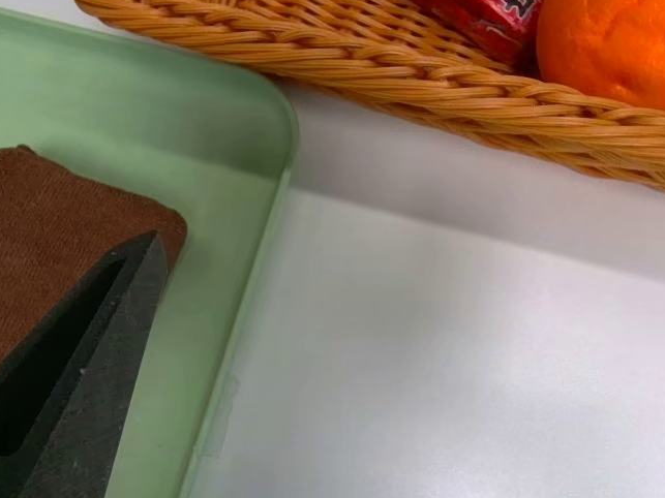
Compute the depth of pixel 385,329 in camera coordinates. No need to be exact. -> Pixel 385,329 appears at a camera distance of 11 inches.
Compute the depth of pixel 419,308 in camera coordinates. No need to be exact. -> Seen from the camera, pixel 419,308 lies at a depth of 11 inches.
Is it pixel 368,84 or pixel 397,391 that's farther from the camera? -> Comparing pixel 397,391 and pixel 368,84, the more distant object is pixel 397,391.
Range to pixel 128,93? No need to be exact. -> Pixel 128,93 is at a depth of 12 inches.
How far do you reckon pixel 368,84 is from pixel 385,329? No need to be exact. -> The actual distance between pixel 368,84 and pixel 385,329 is close to 4 inches.
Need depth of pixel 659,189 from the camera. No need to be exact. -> From where the picture was taken, pixel 659,189 is about 11 inches away.
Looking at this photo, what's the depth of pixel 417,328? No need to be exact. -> The camera sees pixel 417,328 at a depth of 11 inches.
